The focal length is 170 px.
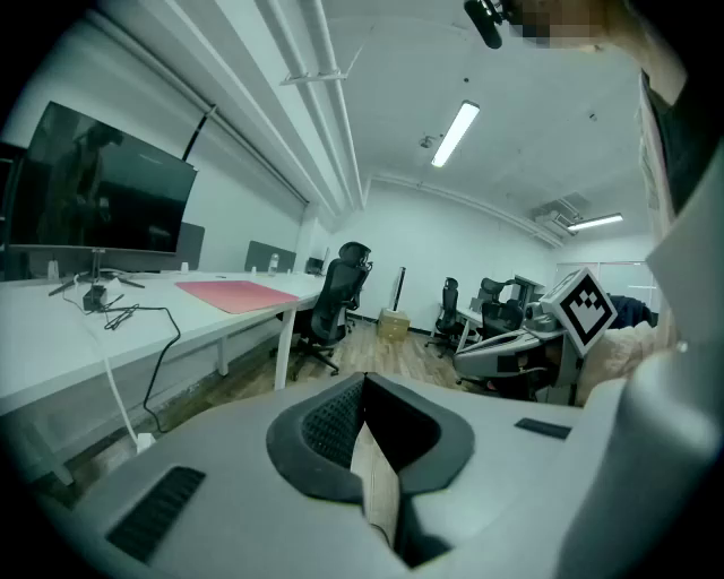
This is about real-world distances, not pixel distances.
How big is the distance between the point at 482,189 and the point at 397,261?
246.5cm

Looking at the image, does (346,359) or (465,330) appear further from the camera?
(465,330)

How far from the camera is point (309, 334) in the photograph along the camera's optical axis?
4.142 feet

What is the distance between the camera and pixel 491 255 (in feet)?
10.38

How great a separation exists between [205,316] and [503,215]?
14.916 ft

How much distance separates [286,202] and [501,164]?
3.39m

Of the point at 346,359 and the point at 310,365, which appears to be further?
the point at 346,359

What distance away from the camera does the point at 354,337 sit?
247.8 centimetres

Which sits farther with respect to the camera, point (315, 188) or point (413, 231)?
point (413, 231)

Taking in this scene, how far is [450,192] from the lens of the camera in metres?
2.85

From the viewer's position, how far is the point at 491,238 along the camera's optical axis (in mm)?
3142

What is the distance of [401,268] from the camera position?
3.09 meters

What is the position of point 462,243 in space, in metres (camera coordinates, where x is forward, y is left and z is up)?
(3.174, -2.022, 0.940)

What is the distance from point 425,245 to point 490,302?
6.376 ft

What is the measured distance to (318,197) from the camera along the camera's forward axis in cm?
221.8

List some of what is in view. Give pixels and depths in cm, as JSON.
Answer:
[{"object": "mat", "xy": [238, 295], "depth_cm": 59.9}]

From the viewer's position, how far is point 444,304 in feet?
8.16

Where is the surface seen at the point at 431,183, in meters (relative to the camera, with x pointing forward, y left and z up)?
(2.854, -1.301, 2.033)
